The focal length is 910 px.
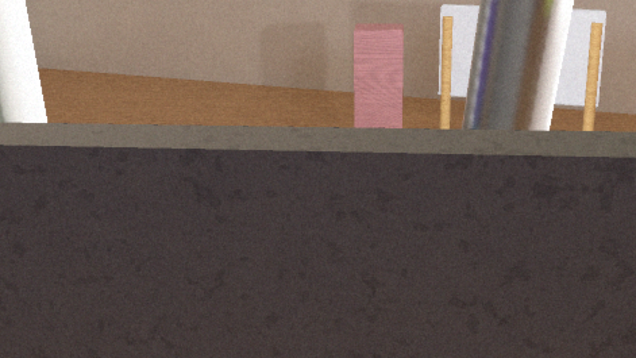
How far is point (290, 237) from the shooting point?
0.277 meters

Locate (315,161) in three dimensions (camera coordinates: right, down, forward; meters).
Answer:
(-0.001, -0.005, 0.266)

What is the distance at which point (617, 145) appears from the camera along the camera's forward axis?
10.44 inches

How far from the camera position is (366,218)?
0.272 meters

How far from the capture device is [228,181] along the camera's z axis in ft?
0.892

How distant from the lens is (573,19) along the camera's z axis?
7.959ft

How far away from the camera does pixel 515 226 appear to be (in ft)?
0.880

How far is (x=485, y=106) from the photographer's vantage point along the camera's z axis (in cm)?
75.0

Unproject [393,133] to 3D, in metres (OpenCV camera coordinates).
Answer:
(0.022, -0.014, 0.277)

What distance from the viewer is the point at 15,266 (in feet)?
0.957

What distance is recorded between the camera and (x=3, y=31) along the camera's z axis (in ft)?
3.148

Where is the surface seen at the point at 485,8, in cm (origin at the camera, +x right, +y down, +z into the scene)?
(13.0, -13.3, 72.5)
